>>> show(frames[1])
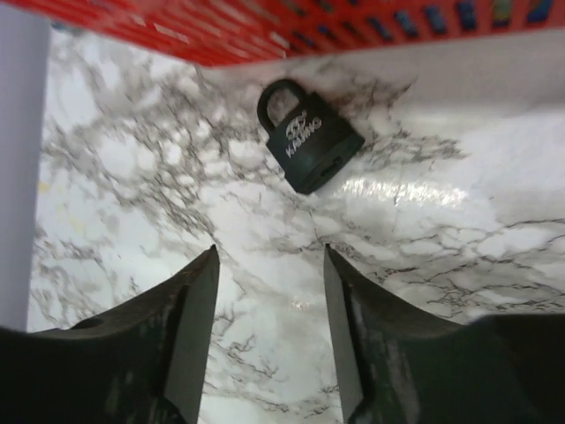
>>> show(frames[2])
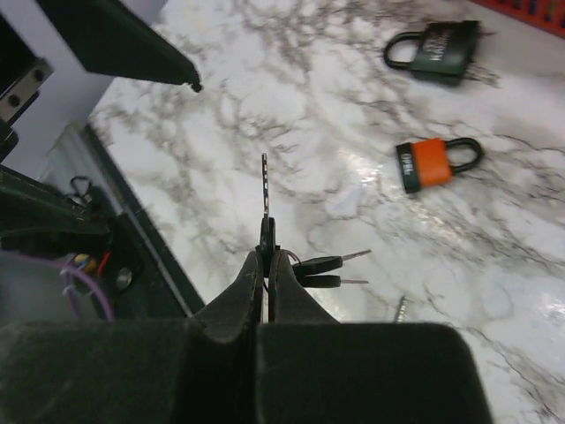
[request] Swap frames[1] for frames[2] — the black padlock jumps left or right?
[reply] Right
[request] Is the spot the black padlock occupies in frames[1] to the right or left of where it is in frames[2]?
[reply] Left
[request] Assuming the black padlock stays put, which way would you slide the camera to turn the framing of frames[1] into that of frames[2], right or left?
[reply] Left
